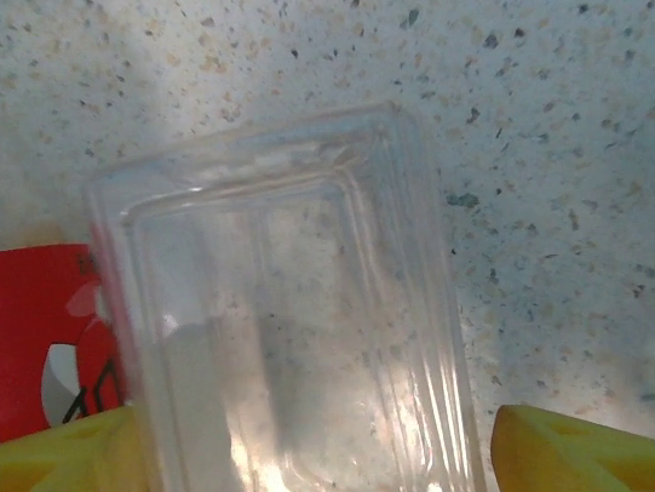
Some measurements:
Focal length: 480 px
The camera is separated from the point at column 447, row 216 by 12 centimeters.
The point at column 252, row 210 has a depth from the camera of 13 centimeters.
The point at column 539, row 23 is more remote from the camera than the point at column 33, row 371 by 3 centimeters.
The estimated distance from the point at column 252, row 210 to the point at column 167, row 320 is 4 centimeters.
